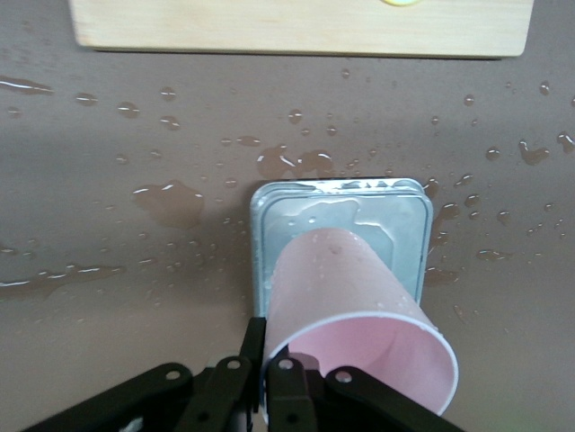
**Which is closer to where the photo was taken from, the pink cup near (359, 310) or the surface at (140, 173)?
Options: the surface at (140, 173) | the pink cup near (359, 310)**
the pink cup near (359, 310)

